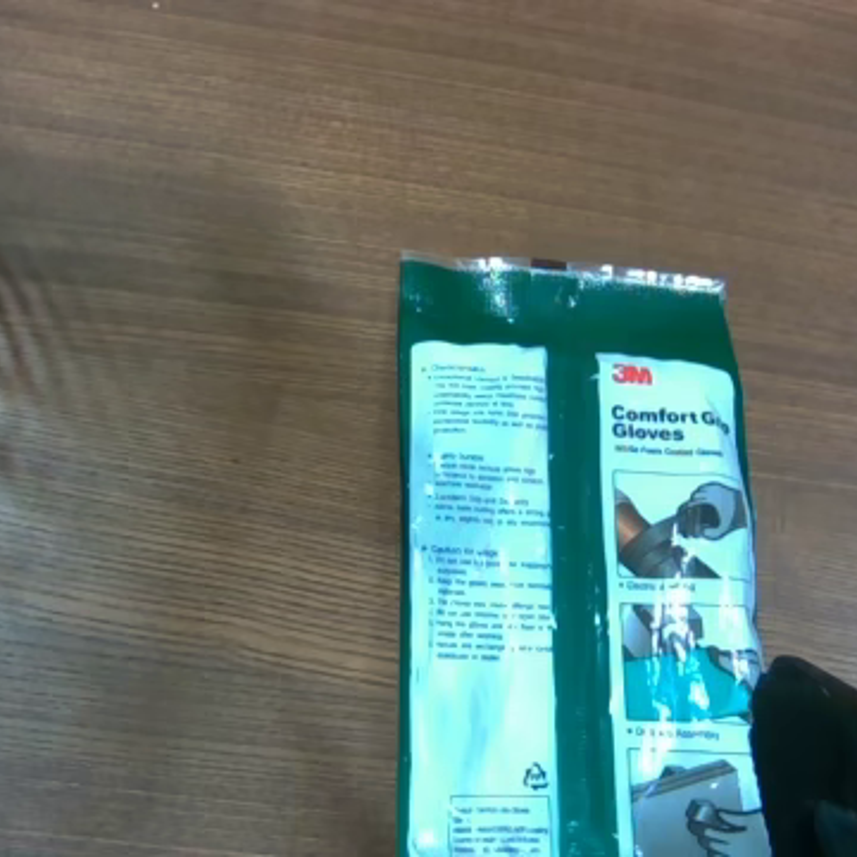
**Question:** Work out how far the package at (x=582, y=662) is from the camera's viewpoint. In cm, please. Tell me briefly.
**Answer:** Maybe 25.8 centimetres.

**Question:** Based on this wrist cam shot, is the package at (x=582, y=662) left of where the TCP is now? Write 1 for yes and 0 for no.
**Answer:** 0

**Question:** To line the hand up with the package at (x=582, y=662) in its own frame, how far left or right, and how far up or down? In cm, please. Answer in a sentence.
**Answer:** Move the gripper 7.5 centimetres to the right and 11.1 centimetres down.

